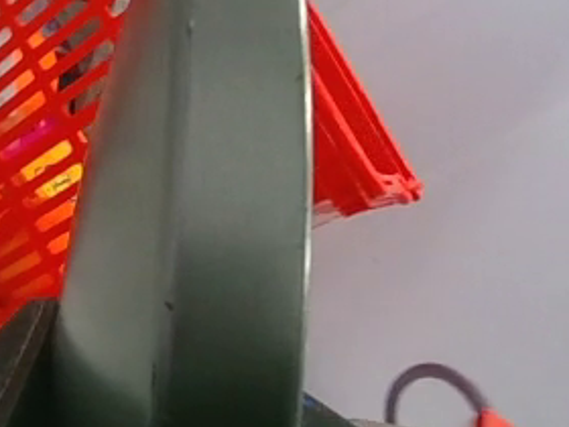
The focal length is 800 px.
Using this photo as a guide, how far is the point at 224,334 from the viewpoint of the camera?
0.210ft

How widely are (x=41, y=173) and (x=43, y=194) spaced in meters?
0.02

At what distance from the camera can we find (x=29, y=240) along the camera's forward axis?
43.1 centimetres

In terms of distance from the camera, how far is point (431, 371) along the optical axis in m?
0.94

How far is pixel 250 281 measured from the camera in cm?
6.5

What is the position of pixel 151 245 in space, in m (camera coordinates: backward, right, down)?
(-0.066, -0.011, 0.003)

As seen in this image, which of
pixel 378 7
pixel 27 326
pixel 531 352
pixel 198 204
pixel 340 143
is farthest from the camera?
pixel 378 7

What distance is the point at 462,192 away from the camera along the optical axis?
95.5 cm

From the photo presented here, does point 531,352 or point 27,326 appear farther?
point 531,352

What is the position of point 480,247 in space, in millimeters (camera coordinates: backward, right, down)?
(-942, 214, 38)

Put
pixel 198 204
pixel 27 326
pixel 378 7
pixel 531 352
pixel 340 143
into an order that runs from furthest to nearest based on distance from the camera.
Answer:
pixel 378 7, pixel 531 352, pixel 340 143, pixel 27 326, pixel 198 204

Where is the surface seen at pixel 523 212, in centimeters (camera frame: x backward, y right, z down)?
(-93.4, 25.7, 0.0)

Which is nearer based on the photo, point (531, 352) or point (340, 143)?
point (340, 143)

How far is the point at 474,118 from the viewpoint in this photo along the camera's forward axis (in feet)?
3.15

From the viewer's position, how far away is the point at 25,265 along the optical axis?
1.436 feet

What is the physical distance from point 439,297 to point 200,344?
0.91 m

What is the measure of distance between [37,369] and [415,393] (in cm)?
86.9

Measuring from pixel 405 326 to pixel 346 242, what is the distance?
0.389 ft

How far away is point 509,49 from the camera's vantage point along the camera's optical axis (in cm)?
95.9

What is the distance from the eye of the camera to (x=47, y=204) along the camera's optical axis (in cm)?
42.6

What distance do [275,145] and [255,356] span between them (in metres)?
0.02

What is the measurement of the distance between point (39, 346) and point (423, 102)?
2.950ft
